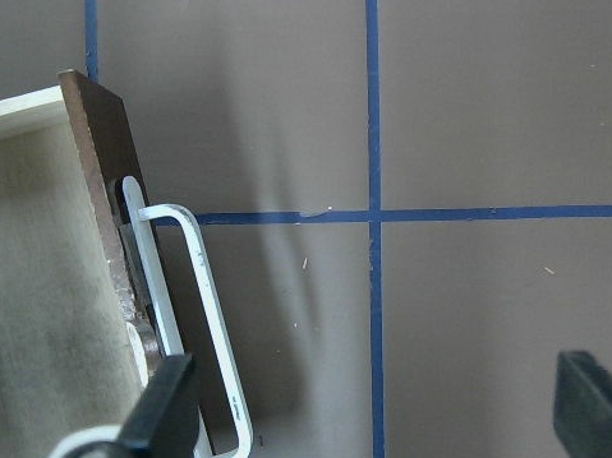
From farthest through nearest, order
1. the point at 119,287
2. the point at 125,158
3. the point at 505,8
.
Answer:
the point at 505,8
the point at 125,158
the point at 119,287

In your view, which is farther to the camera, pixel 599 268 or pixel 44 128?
pixel 599 268

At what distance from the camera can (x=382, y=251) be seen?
0.50 metres

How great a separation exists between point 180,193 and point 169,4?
0.16 meters

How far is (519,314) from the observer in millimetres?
493

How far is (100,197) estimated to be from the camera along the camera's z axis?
32.3cm

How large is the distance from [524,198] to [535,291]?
7.9cm

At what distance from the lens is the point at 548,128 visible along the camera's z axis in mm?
484

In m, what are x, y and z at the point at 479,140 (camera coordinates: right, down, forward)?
(0.144, -0.073, 0.489)

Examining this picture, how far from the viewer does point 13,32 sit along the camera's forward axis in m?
0.51

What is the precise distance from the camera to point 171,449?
0.12 m

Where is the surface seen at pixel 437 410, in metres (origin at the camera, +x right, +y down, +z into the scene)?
(0.111, 0.153, 0.502)

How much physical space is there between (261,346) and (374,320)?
3.88 inches

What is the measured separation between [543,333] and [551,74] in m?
0.21

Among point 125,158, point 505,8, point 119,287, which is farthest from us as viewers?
point 505,8

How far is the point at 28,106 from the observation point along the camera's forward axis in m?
0.34

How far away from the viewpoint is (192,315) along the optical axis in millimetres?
512

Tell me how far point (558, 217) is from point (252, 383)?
0.29 metres

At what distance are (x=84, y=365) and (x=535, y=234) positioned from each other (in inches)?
14.06

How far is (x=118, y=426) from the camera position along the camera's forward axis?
1.290 ft

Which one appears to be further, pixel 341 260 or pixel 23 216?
pixel 341 260

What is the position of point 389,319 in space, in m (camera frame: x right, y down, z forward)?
(0.070, 0.076, 0.501)

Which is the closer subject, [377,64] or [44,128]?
[44,128]
